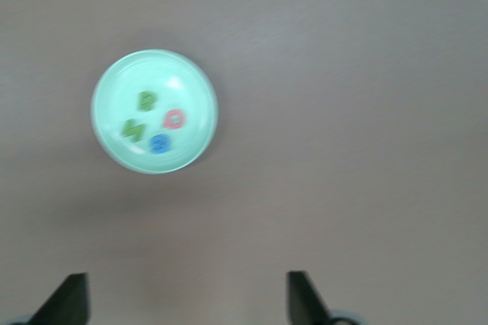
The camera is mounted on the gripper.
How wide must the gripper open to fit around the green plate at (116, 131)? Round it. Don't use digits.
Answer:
twenty centimetres
